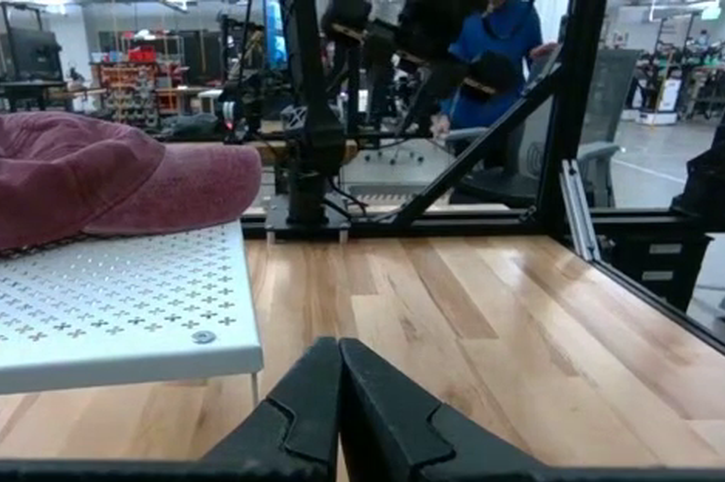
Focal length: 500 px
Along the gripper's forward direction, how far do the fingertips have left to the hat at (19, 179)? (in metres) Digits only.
0.185
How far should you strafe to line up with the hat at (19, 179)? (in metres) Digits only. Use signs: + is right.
-0.164
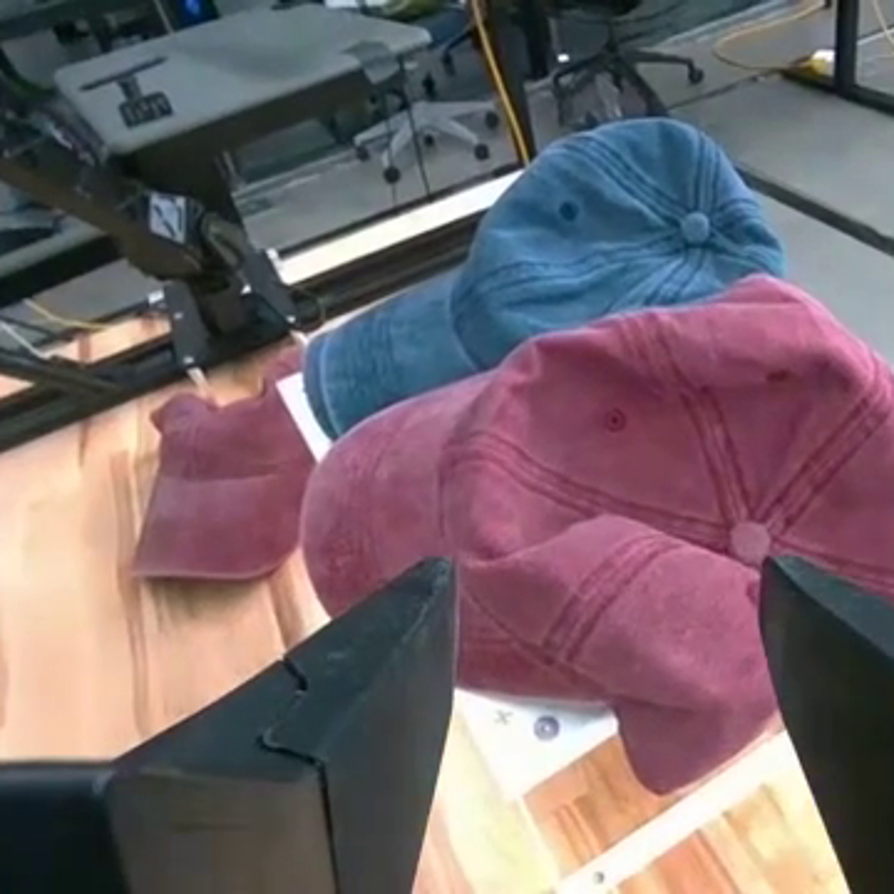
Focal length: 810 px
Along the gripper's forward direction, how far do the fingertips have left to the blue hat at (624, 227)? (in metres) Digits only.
0.335
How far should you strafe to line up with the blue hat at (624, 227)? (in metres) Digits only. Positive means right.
+0.030
